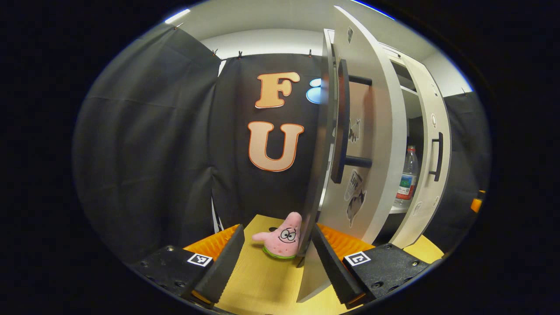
(1) Does the point at [169, 131] lie farther from the camera than the point at [315, 79]? True or false?
Solution: false
(2) Does the point at [196, 215] lie farther from the camera than the point at [243, 209]? True or false?
Solution: false
(3) Could you estimate how far the point at [307, 129] is from the camera? No need to be exact. Tell me briefly.
Solution: Maybe 73 centimeters.
(4) How far off is the point at [280, 83] from whoever took this picture? No need to be exact. Tell me briefly.
Solution: Somewhere near 74 centimeters.
(5) Not the pixel distance, the real one: how far is the point at [261, 134] from the point at [307, 129]? No need to be exact. Tell me briefly.
Solution: Just about 26 centimeters.
(6) i need the depth for the point at [261, 134]
No need to be exact. Answer in a sentence.
Solution: The camera is 78 centimeters from the point at [261, 134].
(7) What distance is there between the point at [243, 209] and the point at [315, 79]? No need to be exact. Tell me briefly.
Solution: About 104 centimeters apart.
